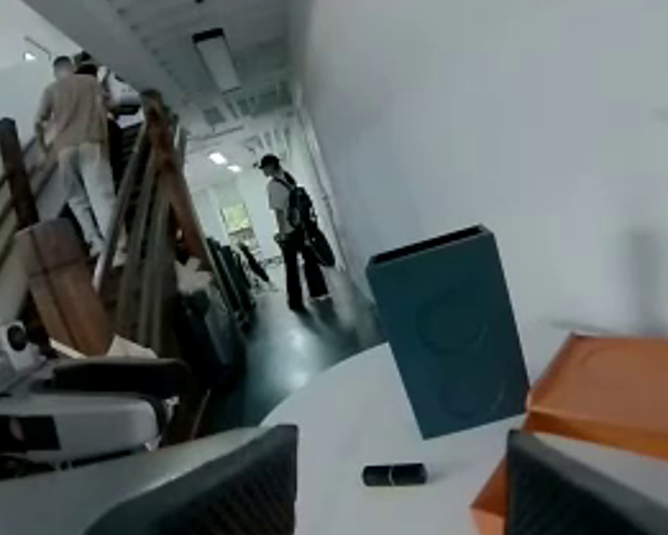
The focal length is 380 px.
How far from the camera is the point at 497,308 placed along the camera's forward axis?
1.345 feet

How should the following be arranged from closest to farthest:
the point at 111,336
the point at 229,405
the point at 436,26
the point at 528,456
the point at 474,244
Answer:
the point at 528,456
the point at 474,244
the point at 436,26
the point at 111,336
the point at 229,405

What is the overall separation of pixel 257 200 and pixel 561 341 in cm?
371.4

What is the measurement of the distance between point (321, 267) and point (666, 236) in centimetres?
331.3

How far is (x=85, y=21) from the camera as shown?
5.861 feet

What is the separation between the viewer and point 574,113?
0.467m

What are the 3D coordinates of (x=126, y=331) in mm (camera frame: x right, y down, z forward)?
(-924, 284, 1661)

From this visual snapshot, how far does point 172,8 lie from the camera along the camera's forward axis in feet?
7.387

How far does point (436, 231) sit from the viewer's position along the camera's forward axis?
120.7 cm

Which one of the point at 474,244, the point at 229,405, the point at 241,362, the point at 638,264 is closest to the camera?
the point at 474,244

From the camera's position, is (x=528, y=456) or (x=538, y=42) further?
(x=538, y=42)

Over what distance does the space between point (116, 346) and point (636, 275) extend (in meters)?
1.509

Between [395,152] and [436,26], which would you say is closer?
[436,26]

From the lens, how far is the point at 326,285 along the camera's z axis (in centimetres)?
371.3

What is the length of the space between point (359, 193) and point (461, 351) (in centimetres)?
183.1

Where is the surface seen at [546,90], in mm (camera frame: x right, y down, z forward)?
(322, -276, 507)

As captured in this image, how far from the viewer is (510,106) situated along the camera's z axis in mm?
612

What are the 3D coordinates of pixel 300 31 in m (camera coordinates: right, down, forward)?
(-0.264, -1.575, 2.378)

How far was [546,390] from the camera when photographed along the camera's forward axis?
36.1 cm

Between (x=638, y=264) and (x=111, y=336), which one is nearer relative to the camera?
(x=638, y=264)

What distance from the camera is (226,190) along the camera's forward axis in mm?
3953

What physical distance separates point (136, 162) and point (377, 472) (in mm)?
2496

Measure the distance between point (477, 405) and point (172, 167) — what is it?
3184mm
